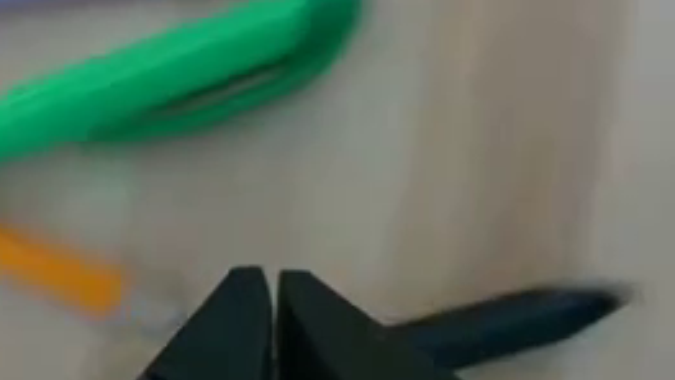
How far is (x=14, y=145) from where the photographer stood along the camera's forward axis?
5.46 inches

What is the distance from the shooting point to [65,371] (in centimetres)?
14.9

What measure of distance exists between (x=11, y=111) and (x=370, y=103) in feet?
0.215

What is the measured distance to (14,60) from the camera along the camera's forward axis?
0.148 meters

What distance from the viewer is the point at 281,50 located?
148mm

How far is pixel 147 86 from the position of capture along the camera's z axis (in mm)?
142

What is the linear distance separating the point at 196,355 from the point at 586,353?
103 millimetres

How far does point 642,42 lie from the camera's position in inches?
6.55

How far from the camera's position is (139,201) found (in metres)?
0.151

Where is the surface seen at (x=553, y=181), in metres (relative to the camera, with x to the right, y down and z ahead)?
(0.039, -0.002, 0.163)

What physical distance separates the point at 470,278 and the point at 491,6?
5.1 centimetres

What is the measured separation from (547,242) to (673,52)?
0.142ft

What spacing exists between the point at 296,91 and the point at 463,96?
0.031 m

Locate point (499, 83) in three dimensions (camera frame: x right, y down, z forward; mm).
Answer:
(29, -20, 162)

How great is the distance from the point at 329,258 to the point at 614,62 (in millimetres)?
65

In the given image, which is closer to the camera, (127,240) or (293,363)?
(293,363)

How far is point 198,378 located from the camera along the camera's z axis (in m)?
0.073

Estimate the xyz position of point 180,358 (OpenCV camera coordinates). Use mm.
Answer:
(-15, 16, 78)

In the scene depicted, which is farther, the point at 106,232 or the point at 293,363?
the point at 106,232

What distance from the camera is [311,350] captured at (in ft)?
0.272
